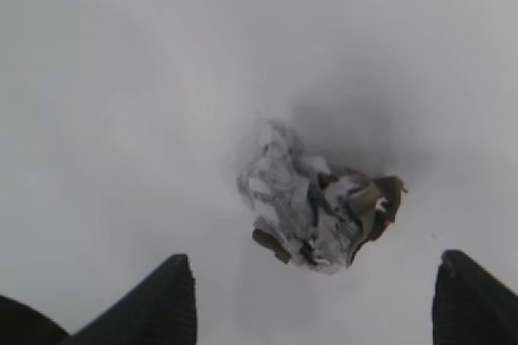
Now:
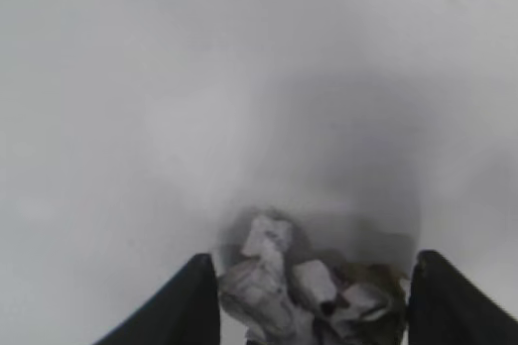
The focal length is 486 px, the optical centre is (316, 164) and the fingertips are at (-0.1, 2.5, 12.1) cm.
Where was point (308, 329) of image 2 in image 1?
[305, 190]
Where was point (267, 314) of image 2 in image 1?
[274, 176]
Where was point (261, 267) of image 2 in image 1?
[271, 145]
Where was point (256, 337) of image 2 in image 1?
[264, 223]
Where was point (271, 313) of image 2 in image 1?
[277, 175]
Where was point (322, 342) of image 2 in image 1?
[316, 212]
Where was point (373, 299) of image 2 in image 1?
[359, 184]
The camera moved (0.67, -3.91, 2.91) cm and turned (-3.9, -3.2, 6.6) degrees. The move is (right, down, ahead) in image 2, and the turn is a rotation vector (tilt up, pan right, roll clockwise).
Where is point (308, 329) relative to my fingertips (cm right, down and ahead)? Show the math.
Match in image 1: (305, 190)
Lens distortion: small
Without the rotation = (305, 190) rotated by (3.9, 3.2, -6.6) degrees = (333, 156)
Shift in y = 156 − 329 = -173 px
Pixels from centre = 156 − 164 = -8 px
Depth = (focal length × move down − pixels from centre × move ahead) / shift = (486 × (-3.91) − (-8) × 2.91) / (-173) = (-1900.26 − (-23.28)) / (-173) = -1876.98 / (-173) = 10.8 cm
Right of the camera = (x − centre x) × depth / focal length = (308 − 316) × 10.8 / 486 = -0.2 cm
Down from the camera = (y − centre y) × depth / focal length = (329 − 164) × 10.8 / 486 = 3.7 cm
Offset = (right, down, depth) − fingertips = (-0.2, 3.7, 10.8) − (-0.1, 2.5, 12.1) = (-0.1, 1.2, -1.3) cm
Between the fingers? yes
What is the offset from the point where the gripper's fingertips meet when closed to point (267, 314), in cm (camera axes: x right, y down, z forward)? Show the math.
Match in image 1: (274, 176)
Lens distortion: small
Without the rotation = (274, 176) rotated by (3.9, 3.2, -6.6) degrees = (301, 146)
Shift in y = 146 − 314 = -168 px
Pixels from centre = 146 − 164 = -18 px
Depth = (focal length × move down − pixels from centre × move ahead) / shift = (486 × (-3.91) − (-18) × 2.91) / (-168) = (-1900.26 − (-52.38)) / (-168) = -1847.88 / (-168) = 11.0 cm
Right of the camera = (x − centre x) × depth / focal length = (267 − 316) × 11.0 / 486 = -1.1 cm
Down from the camera = (y − centre y) × depth / focal length = (314 − 164) × 11.0 / 486 = 3.4 cm
Offset = (right, down, depth) − fingertips = (-1.1, 3.4, 11.0) − (-0.1, 2.5, 12.1) = (-1.0, 0.9, -1.1) cm
Between the fingers? yes
